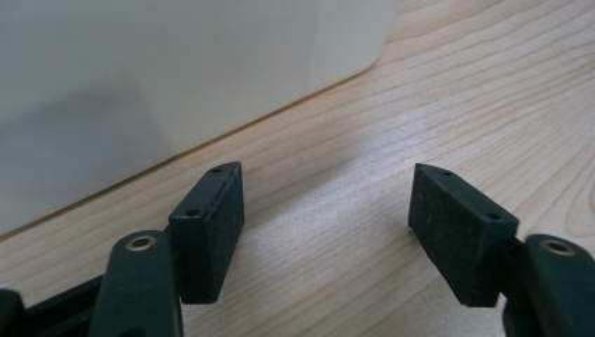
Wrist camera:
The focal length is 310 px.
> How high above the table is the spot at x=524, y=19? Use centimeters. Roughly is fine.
0cm.
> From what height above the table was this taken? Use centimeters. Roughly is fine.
10cm.
